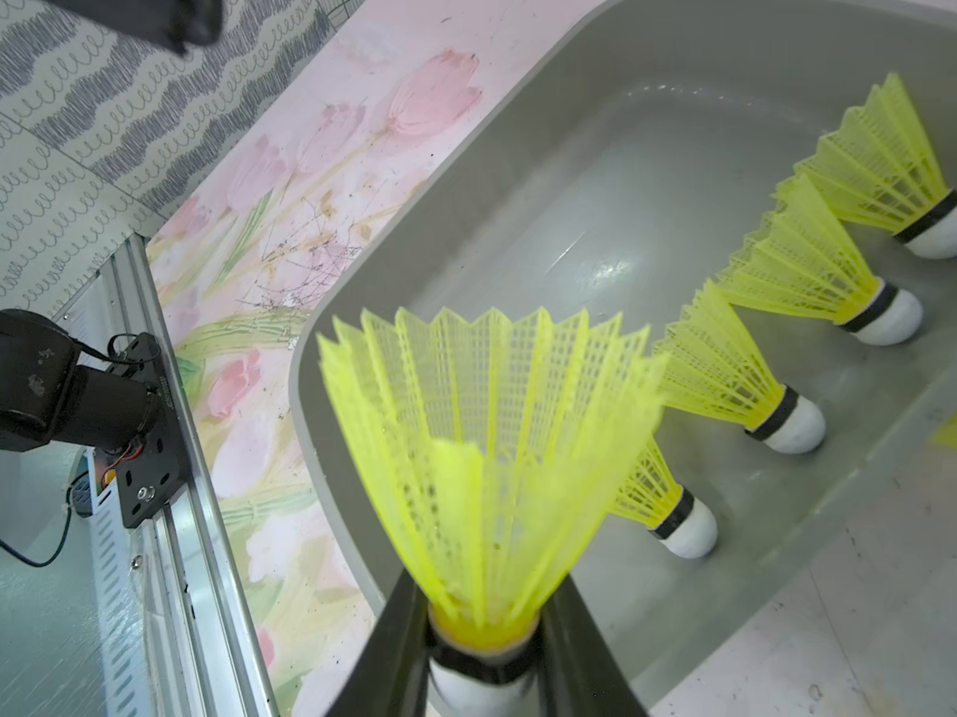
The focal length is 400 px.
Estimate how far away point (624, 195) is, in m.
0.27
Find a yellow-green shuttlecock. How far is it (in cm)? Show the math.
Pixel: (719, 382)
Edges: (673, 322), (779, 451)
Span in pixels = √((779 - 673)² + (451 - 322)²) = 167 px
True span ≈ 7.3 cm
Depth = focal length × true span / span in pixels = 400 × 7.3 / 167 = 17.5 cm
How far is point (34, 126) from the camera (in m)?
0.45
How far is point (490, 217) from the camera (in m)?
0.30
